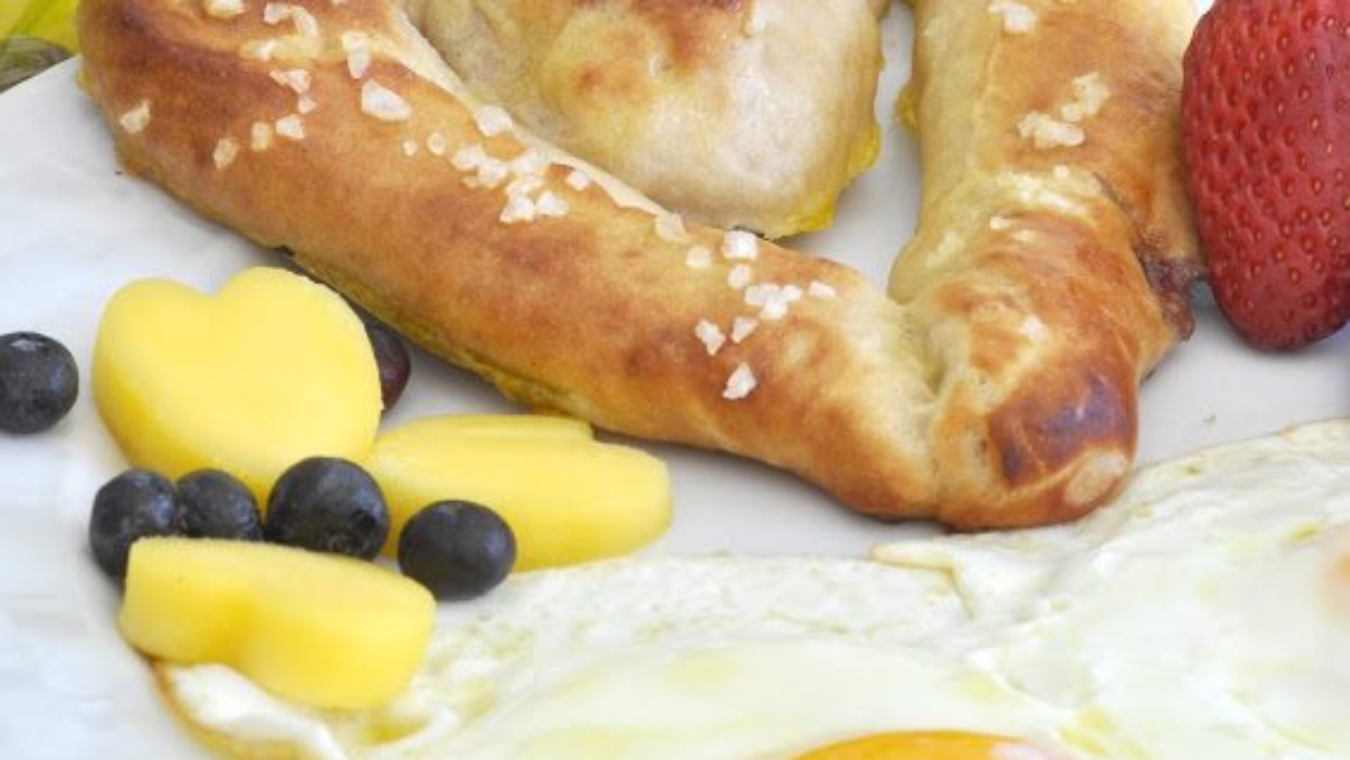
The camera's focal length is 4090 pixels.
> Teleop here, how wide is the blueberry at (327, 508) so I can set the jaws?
0.5 inches
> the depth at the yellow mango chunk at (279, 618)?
15.3 inches
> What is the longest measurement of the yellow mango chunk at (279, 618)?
1.2 inches
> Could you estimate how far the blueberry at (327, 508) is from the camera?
15.9 inches
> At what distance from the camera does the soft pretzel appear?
17.8 inches
